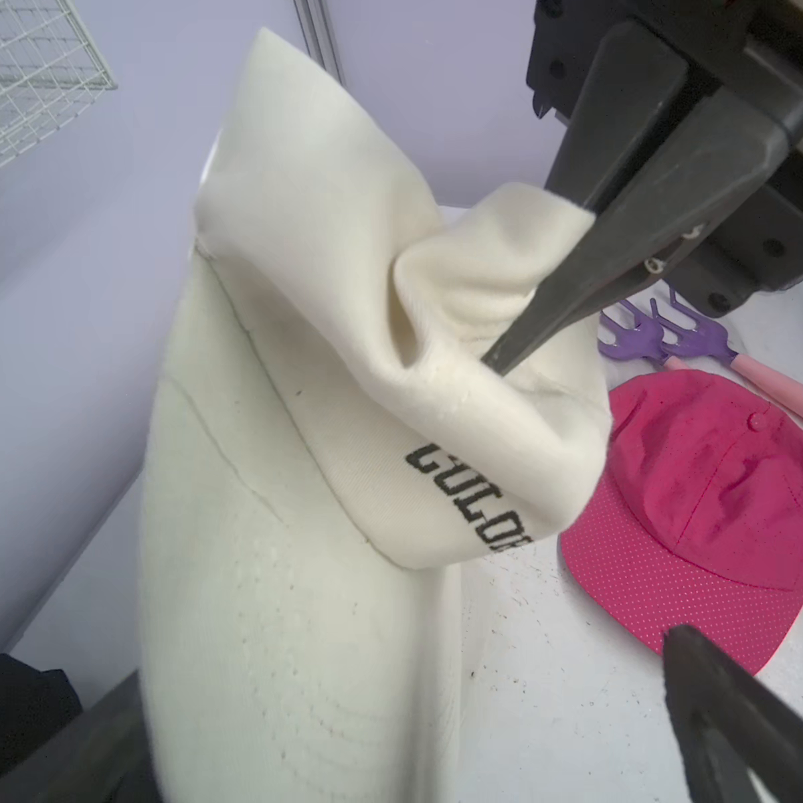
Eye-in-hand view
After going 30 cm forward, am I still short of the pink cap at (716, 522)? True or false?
false
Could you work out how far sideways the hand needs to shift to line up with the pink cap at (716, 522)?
21.5 cm to the right
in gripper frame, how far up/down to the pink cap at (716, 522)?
15.6 cm down
